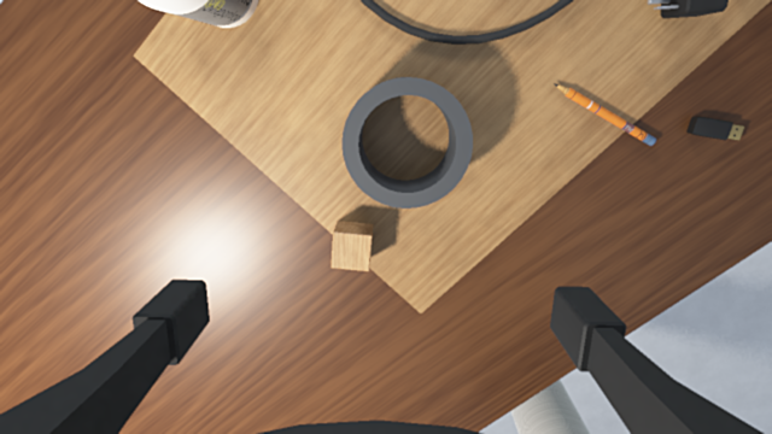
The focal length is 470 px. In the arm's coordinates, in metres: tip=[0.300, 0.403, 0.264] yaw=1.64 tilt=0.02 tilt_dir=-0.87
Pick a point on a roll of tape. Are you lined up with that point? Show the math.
Roll of tape: pixel (426, 183)
Where the gripper would land: (388, 140)
Gap right in the image ≈ 0.032 m
Gap up in the image ≈ -0.030 m
Image right, in the arm's axes = (cos(yaw), sin(yaw)) = (cos(1.64), sin(1.64)) = (-0.069, 0.998)
Image up, in the arm's axes = (-sin(yaw), cos(yaw)) = (-0.998, -0.069)
Move = gap right × image right + gap up × image up = 0.032 × (-0.069, 0.998) + (-0.030) × (-0.998, -0.069) = (0.028, 0.034) m
New position = tip + move = (0.300, 0.403) + (0.028, 0.034) = (0.328, 0.437) m
Distance to move = √(0.028² + 0.034²) = 0.044 m
Lined up (within 0.02 m)? 0.044 ≥ 0.02, so no
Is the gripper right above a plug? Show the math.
Plug: pixel (714, 128)
Where the gripper would land: (388, 140)
Gap right in the image ≈ 0.275 m
Gap up in the image ≈ 0.017 m
Image right, in the arm's axes = (cos(yaw), sin(yaw)) = (cos(1.64), sin(1.64)) = (-0.069, 0.998)
Image up, in the arm's axes = (-sin(yaw), cos(yaw)) = (-0.998, -0.069)
Move = gap right × image right + gap up × image up = 0.275 × (-0.069, 0.998) + 0.017 × (-0.998, -0.069) = (-0.036, 0.273) m
New position = tip + move = (0.300, 0.403) + (-0.036, 0.273) = (0.264, 0.676) m
Distance to move = √((-0.036)² + 0.273²) = 0.275 m
Lined up (within 0.02 m)? 0.275 ≥ 0.02, so no
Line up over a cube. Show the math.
Cube: pixel (351, 246)
Where the gripper would land: (388, 140)
Gap right in the image ≈ -0.030 m
Gap up in the image ≈ -0.087 m
Image right, in the arm's axes = (cos(yaw), sin(yaw)) = (cos(1.64), sin(1.64)) = (-0.069, 0.998)
Image up, in the arm's axes = (-sin(yaw), cos(yaw)) = (-0.998, -0.069)
Move = gap right × image right + gap up × image up = -0.030 × (-0.069, 0.998) + (-0.087) × (-0.998, -0.069) = (0.089, -0.024) m
New position = tip + move = (0.300, 0.403) + (0.089, -0.024) = (0.389, 0.379) m
Distance to move = √(0.089² + (-0.024)²) = 0.092 m
Lined up to begin with (within 0.02 m)? 0.092 ≥ 0.02, so no
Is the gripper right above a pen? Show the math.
Pen: pixel (607, 115)
Where the gripper would land: (388, 140)
Gap right in the image ≈ 0.184 m
Gap up in the image ≈ 0.026 m
Image right, in the arm's axes = (cos(yaw), sin(yaw)) = (cos(1.64), sin(1.64)) = (-0.069, 0.998)
Image up, in the arm's axes = (-sin(yaw), cos(yaw)) = (-0.998, -0.069)
Move = gap right × image right + gap up × image up = 0.184 × (-0.069, 0.998) + 0.026 × (-0.998, -0.069) = (-0.039, 0.182) m
New position = tip + move = (0.300, 0.403) + (-0.039, 0.182) = (0.261, 0.585) m
Distance to move = √((-0.039)² + 0.182²) = 0.186 m
Lined up (within 0.02 m)? 0.186 ≥ 0.02, so no
